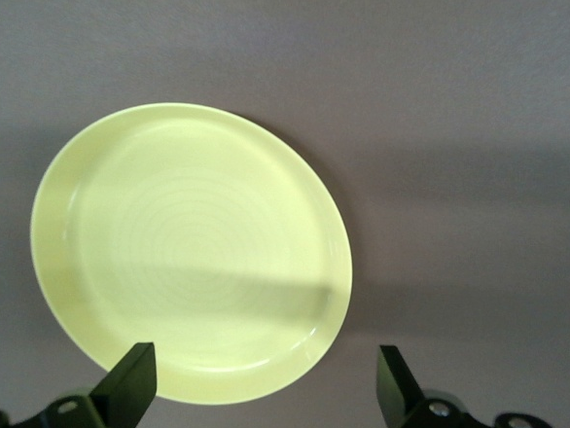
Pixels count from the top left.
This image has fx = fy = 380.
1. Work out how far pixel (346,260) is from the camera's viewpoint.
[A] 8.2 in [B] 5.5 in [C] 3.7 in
[A]
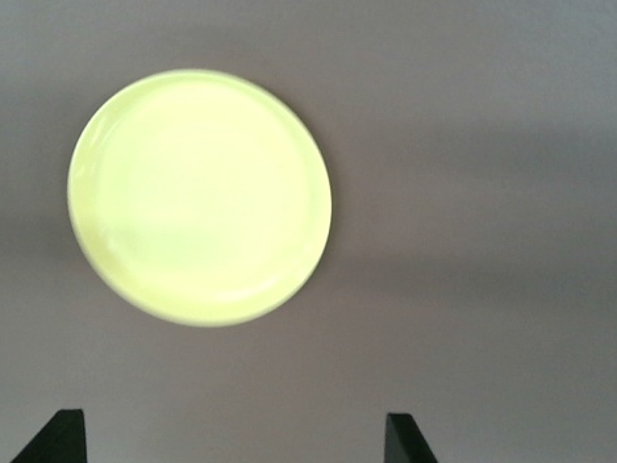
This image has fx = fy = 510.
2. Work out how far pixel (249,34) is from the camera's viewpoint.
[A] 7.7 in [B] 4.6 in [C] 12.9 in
[C]
